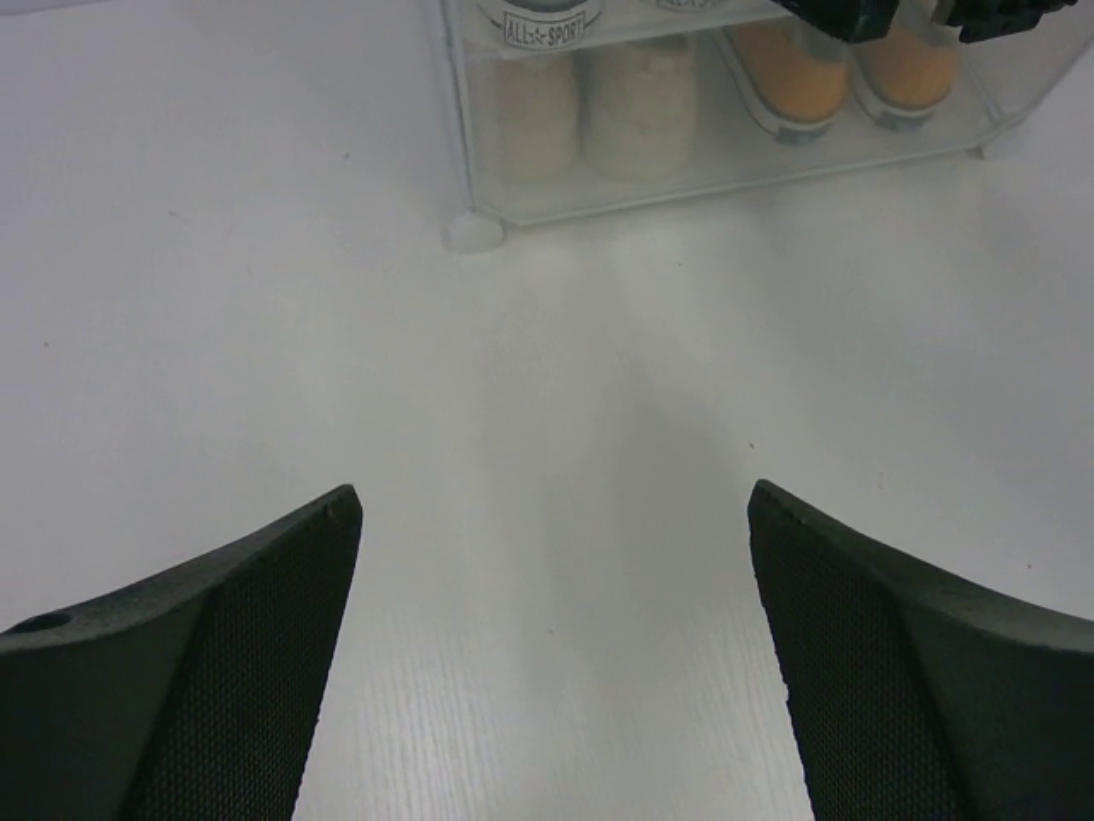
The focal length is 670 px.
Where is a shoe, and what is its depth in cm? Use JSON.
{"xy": [788, 69], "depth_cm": 44.4}
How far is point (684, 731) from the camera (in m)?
0.362
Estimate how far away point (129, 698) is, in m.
0.070
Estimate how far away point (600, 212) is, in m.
0.478
